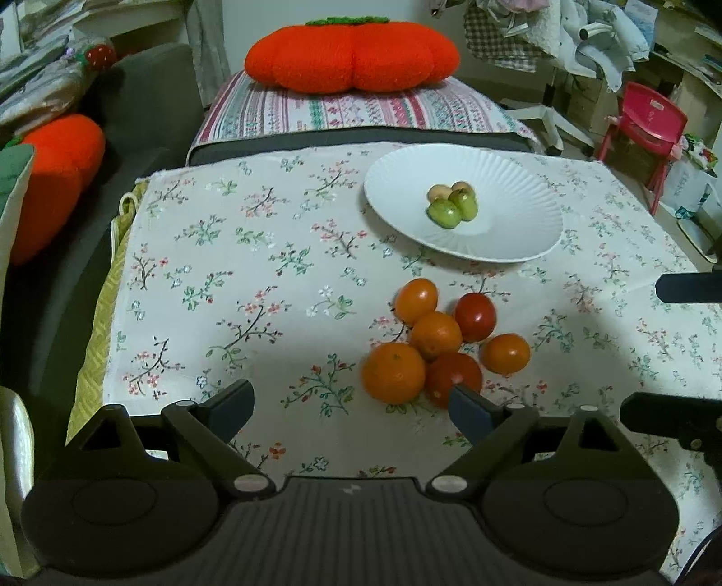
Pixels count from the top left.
The white plate @ <519, 226> is how far from the camera in inches? Use a full sentence.
Answer: From where the picture was taken, the white plate @ <519, 226> is about 12.4 inches away.
How far does the orange pumpkin cushion @ <352, 54> lie from the point of view of this shot in inches? Use a full sentence.
Answer: The depth at the orange pumpkin cushion @ <352, 54> is 14.7 inches.
The surface at <568, 69> farther than the floral cloth @ <217, 253> by in inches? Use a full sentence.
Answer: Seen from the camera, the surface at <568, 69> lies further off than the floral cloth @ <217, 253> by about 19.0 inches.
If I'm looking through this camera, how far away is the surface at <411, 199> in inches? Use a full sentence.
Answer: From the lens, the surface at <411, 199> is about 13.5 inches away.
Which is closer to the camera if you compare the surface at <384, 35> and the surface at <115, 299>? Use a full sentence.
Answer: Of the surface at <384, 35> and the surface at <115, 299>, the lower depth value goes to the surface at <115, 299>.
What is the distance between the camera and the surface at <214, 95> in inches? Use a full sentence.
Answer: The surface at <214, 95> is at a depth of 58.0 inches.
how far away is the surface at <105, 110> from the camera in this shot
(Unit: inches) Use a full sentence.
Answer: In camera coordinates, the surface at <105, 110> has a depth of 14.6 inches.
